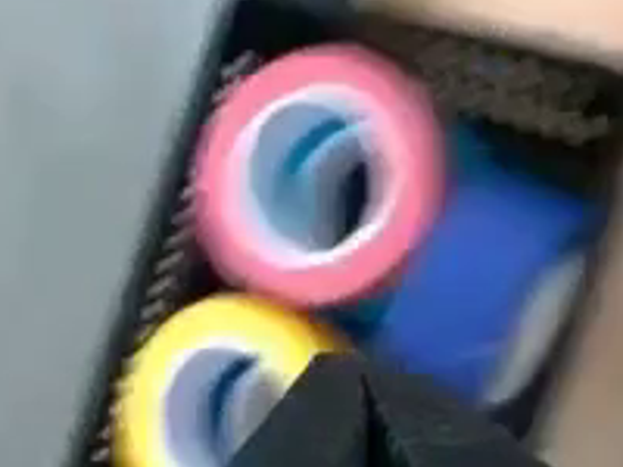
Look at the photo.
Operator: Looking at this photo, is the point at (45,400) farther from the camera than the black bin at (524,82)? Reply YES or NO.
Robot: YES
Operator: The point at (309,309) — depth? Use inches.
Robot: 9.6 in
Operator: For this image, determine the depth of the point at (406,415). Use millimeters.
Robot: 89 mm
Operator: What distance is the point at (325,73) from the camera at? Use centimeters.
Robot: 24.4 cm
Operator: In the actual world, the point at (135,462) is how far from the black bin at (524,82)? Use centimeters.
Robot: 13.4 cm
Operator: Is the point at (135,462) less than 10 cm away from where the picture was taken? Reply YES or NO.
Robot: NO
